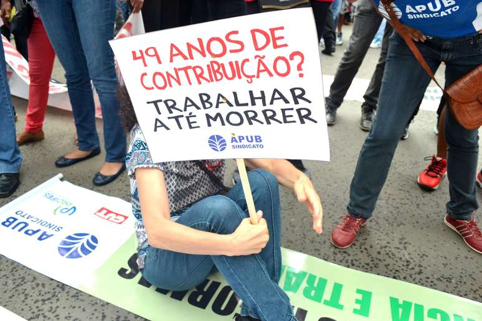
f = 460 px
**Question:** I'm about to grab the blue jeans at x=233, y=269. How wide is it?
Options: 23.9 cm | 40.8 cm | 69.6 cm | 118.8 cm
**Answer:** 40.8 cm

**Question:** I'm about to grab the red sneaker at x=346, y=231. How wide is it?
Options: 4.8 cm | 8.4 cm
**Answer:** 8.4 cm

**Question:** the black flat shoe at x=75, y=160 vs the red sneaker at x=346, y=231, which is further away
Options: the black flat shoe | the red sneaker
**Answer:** the black flat shoe

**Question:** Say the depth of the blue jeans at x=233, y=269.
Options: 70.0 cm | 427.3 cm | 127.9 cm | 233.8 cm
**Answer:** 127.9 cm

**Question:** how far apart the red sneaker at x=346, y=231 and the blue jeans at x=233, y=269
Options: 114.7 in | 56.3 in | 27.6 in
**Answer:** 27.6 in

